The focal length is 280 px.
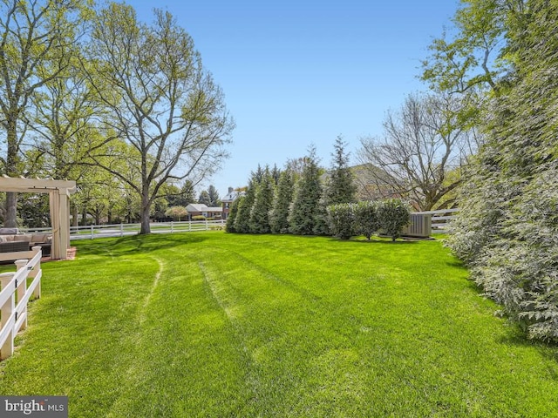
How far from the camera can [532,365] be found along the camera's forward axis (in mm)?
2842

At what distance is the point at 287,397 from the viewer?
2.65 m

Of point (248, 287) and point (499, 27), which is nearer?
point (248, 287)

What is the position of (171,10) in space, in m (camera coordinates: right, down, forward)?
(-6.70, -12.34, 17.67)

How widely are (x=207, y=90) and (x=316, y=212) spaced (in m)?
11.9

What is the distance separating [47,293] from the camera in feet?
19.3

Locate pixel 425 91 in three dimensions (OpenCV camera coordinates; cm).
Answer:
(920, -739, 1789)

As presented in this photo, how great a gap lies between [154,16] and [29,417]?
2103 cm

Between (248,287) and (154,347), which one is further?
(248,287)

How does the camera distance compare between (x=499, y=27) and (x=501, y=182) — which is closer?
(x=501, y=182)

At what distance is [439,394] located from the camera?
99.9 inches

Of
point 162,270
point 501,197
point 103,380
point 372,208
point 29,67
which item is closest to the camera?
point 103,380

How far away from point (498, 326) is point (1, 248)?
13.1 meters

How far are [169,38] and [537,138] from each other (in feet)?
65.6

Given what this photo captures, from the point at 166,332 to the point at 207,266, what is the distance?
4096mm

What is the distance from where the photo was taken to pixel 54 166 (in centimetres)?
1730

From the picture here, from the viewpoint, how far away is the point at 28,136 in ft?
59.2

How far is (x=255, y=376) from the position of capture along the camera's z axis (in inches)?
118

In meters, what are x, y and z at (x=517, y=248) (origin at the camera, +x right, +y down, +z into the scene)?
(3.28, 0.55, 3.91)

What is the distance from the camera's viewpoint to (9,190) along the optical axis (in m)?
10.2

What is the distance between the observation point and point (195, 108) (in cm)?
1939

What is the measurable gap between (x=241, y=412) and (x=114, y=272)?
691 cm

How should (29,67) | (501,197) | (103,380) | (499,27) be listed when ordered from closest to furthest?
(103,380) < (501,197) < (499,27) < (29,67)
